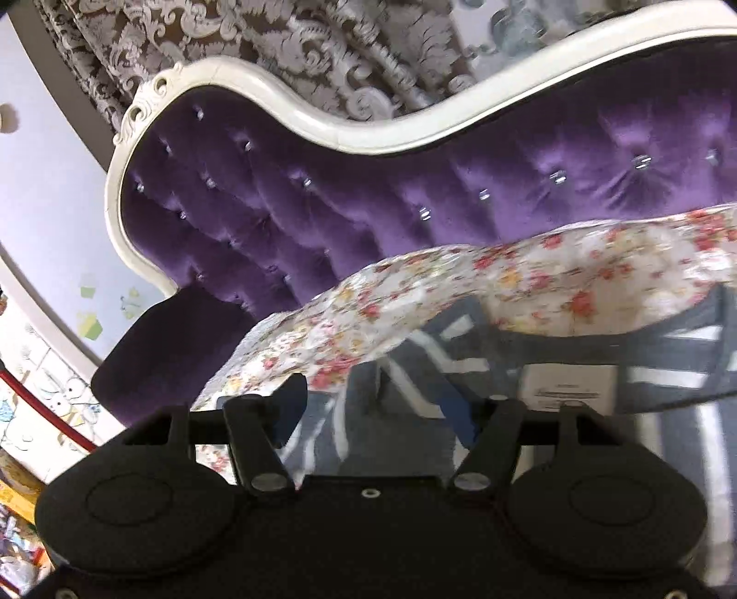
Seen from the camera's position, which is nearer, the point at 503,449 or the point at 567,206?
the point at 503,449

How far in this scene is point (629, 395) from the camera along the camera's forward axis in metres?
0.17

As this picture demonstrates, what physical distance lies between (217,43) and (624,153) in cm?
63.7

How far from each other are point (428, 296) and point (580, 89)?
0.28m

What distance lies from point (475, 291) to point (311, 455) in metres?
0.23

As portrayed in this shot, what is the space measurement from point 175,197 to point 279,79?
0.29 meters

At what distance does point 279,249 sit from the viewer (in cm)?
58.5

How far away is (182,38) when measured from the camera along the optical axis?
0.42 m

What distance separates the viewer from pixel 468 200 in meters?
0.40

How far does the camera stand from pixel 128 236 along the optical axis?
56.8cm

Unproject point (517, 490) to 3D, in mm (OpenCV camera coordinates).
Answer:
(26, 34, 51)

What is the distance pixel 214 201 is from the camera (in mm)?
548

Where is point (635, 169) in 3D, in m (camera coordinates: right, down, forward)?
(0.256, -0.129, 0.244)

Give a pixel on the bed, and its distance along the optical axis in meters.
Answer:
(323,194), 0.501 meters

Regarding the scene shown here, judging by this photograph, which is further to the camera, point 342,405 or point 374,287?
point 374,287

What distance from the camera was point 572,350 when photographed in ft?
0.73

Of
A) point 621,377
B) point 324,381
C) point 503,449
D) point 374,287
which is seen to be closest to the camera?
point 503,449

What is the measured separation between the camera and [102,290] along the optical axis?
64.1 cm
